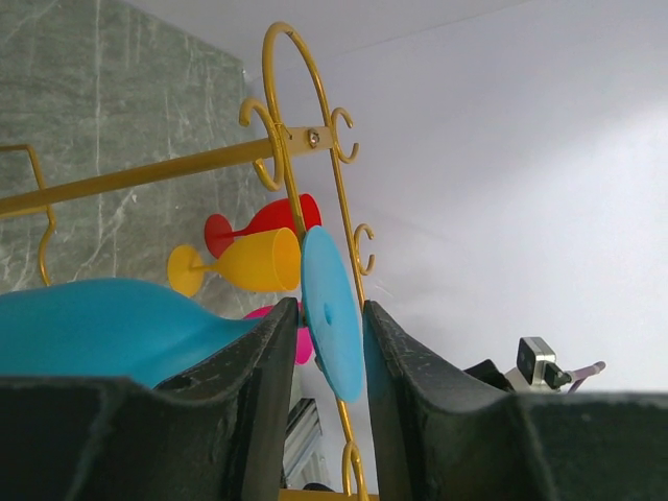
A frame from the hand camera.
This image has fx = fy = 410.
Operator: Depth estimate for the bowl @ (104, 329), please. Give it in centimeters.
Robot: ~16.6 centimeters
Operator: Range to the blue foot disc @ (332, 313)? Give it in centimeters.
Robot: ~17.5 centimeters
Operator: The spot at (62, 364) is how far from the camera? Give it in centimeters.
Robot: ~15.7 centimeters
Operator: Between the bowl @ (104, 329) and the blue foot disc @ (332, 313), how far is it? Give it in centimeters.
Robot: ~9.4 centimeters
Operator: Please determine whether the spot at (213, 85) is closer to the camera than the spot at (270, 336). Yes or no?
Robot: no
Operator: Camera-to-spot at (571, 52) range? Give it in centimeters.
Robot: ~65.4 centimeters
Operator: How far off is the spot at (198, 203) from whoever took this picture? Give it in centimeters.
Robot: ~62.9 centimeters
